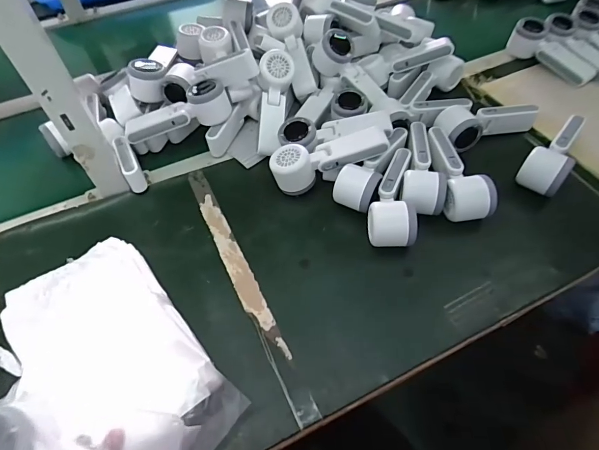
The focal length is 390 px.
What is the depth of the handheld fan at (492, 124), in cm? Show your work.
Opposite edges: (433, 125), (532, 125)
Physical size ≈ 15.7 cm
Size in pixels = 532 - 433 = 99 px
Depth = focal length × physical size / size in pixels = 390 × 15.7 / 99 = 61.8 cm
